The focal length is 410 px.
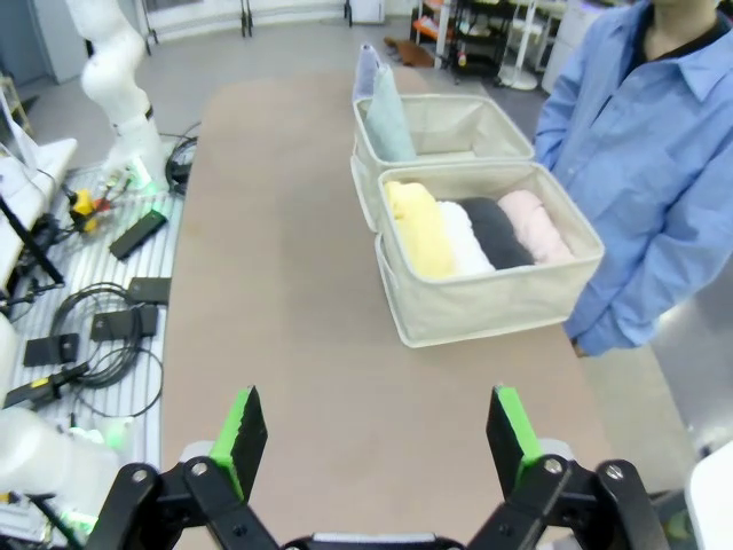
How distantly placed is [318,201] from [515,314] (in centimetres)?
40.0

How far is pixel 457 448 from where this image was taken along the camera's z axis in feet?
1.606

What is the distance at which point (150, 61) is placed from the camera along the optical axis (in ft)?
10.689

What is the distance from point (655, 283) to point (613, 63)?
0.392 m

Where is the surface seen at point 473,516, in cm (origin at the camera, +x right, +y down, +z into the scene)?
(12.7, 27.9, 43.8)

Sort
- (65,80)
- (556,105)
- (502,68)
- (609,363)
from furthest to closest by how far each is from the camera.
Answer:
1. (65,80)
2. (502,68)
3. (609,363)
4. (556,105)

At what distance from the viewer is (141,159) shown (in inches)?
36.15

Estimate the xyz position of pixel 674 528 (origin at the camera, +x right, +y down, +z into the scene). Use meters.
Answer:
(0.820, 0.655, 0.750)

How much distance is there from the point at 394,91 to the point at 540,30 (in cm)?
309.6

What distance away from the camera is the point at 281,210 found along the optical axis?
0.729m

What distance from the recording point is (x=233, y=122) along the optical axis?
0.908 m

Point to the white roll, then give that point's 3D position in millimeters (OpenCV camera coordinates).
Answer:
(465,236), at (141, -70, 593)

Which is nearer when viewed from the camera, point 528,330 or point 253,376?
point 253,376

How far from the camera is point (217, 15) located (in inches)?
138.93

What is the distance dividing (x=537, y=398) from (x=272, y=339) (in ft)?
1.253

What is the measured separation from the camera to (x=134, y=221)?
90.9cm

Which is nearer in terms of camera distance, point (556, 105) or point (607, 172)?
point (607, 172)

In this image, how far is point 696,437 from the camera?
4.476ft
